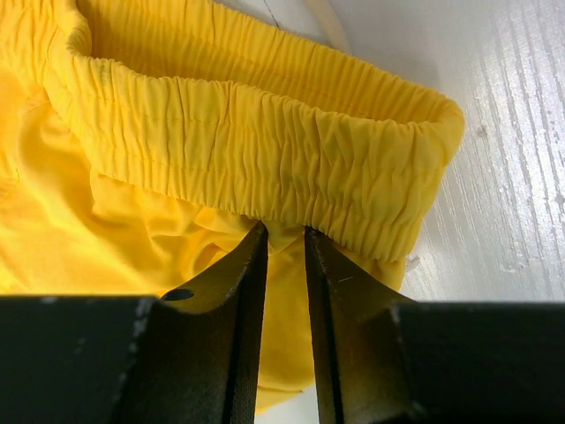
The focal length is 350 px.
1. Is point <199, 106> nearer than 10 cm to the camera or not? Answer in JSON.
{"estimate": false}
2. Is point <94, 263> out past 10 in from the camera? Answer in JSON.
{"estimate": false}
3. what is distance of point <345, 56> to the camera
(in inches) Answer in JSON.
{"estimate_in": 5.7}
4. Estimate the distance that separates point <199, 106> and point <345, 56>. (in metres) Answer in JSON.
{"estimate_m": 0.061}
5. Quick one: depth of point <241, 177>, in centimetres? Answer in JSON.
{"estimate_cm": 14.9}
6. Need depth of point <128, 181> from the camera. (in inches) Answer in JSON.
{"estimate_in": 6.4}
